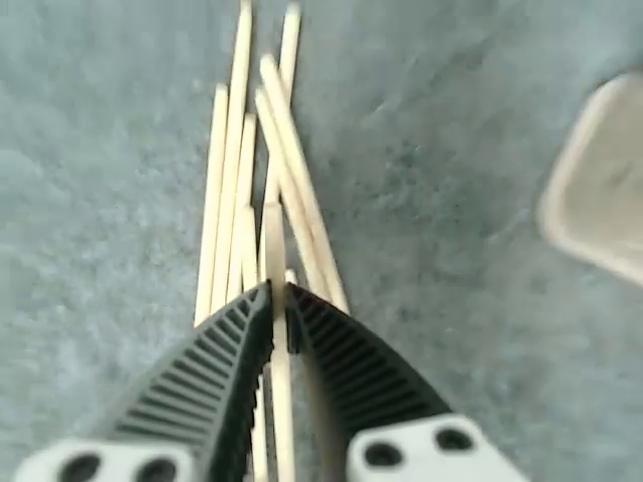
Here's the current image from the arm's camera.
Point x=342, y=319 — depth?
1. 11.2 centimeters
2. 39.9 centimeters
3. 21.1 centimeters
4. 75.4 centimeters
1
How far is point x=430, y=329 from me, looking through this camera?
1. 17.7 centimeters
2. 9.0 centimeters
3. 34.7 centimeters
1
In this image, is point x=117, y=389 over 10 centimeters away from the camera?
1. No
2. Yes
2
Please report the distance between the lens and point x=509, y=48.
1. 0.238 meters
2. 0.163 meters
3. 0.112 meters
2
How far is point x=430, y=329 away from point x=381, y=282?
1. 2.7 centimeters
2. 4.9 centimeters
1
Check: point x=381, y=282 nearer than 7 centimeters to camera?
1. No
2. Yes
1
